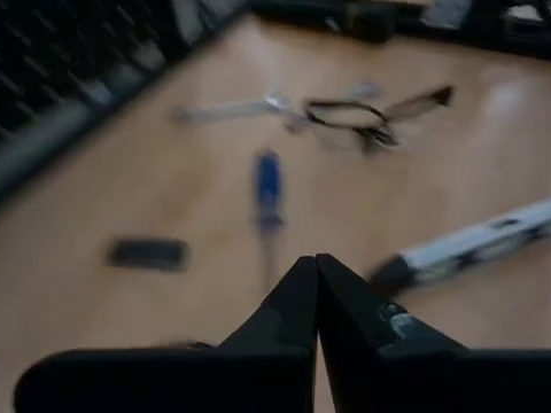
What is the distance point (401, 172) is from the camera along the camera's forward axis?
1.212 ft

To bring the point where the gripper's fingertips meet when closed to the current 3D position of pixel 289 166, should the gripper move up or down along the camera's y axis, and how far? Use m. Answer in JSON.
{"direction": "up", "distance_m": 0.061}

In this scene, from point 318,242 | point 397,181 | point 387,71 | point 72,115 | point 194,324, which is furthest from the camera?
point 387,71

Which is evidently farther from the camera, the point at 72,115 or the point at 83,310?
the point at 72,115

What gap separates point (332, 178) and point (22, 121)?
315 mm

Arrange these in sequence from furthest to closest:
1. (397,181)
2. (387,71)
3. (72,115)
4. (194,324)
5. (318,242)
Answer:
(387,71) → (72,115) → (397,181) → (318,242) → (194,324)

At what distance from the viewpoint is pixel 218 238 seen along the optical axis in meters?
0.329

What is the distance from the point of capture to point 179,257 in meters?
0.314

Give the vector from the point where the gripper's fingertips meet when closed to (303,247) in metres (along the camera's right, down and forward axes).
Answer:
(0.012, 0.015, 0.210)

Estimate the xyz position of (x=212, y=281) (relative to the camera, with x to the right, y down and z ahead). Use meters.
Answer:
(-0.051, 0.061, 0.302)

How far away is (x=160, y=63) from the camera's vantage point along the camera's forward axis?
50.9cm

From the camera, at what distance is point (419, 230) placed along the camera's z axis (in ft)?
1.062

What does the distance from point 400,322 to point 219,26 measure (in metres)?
0.600

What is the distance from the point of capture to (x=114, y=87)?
0.460 metres

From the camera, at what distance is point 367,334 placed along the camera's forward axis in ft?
0.206

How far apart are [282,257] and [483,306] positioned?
159mm

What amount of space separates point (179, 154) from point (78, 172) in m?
0.107

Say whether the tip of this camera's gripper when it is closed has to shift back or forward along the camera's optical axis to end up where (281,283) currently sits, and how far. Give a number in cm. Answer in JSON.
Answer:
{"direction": "back", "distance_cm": 2.4}

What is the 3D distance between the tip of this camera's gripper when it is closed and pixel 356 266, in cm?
20.4

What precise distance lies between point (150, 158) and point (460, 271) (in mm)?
320

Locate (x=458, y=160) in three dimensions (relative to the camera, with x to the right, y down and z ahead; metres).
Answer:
(0.188, -0.048, 0.377)

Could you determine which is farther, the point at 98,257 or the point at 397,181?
the point at 397,181

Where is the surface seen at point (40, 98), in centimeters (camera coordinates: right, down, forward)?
(-24.2, -11.1, 38.3)

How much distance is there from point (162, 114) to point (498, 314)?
0.404 metres

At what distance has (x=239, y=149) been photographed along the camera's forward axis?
0.405 meters

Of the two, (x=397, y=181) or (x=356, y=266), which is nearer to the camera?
(x=356, y=266)

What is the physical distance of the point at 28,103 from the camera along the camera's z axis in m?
0.373
